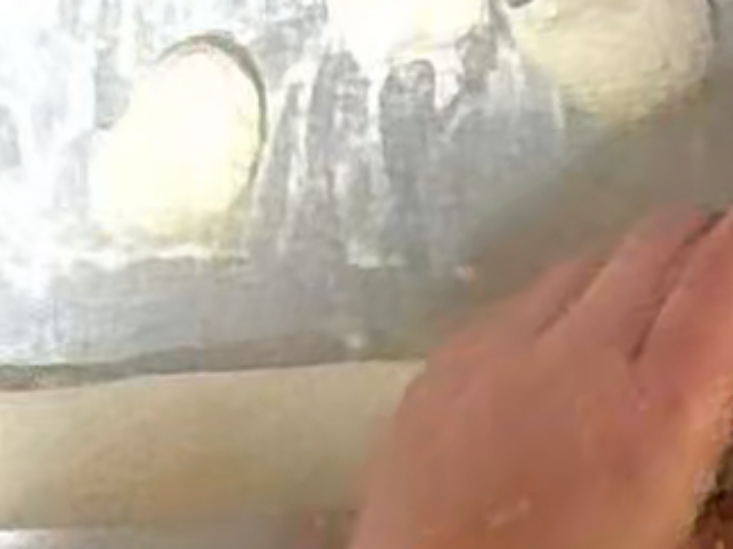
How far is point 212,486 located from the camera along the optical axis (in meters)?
0.43

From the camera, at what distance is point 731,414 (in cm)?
33.2

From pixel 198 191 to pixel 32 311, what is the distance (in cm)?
5.8

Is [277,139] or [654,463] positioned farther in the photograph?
[277,139]

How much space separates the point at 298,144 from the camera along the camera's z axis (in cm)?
45.8

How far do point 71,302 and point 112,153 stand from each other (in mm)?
43

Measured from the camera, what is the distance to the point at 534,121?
45.6 cm

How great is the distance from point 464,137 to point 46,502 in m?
0.15

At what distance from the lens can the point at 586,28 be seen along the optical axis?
0.45 meters

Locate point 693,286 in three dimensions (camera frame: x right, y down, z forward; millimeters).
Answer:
(65, 2, 338)

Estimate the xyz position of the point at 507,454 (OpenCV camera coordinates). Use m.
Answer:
(0.028, 0.036, 0.339)

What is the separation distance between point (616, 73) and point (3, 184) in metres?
0.17

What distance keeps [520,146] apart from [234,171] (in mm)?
78

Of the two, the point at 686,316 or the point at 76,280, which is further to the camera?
the point at 76,280

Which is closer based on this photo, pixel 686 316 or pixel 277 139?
pixel 686 316

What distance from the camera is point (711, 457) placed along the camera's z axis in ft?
1.09

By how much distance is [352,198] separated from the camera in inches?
18.11

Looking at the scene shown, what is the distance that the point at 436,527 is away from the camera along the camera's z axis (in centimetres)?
34.0

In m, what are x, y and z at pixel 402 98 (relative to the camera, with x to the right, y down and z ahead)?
(0.010, -0.048, 0.459)

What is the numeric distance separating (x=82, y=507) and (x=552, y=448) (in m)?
0.15

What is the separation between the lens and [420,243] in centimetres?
46.1
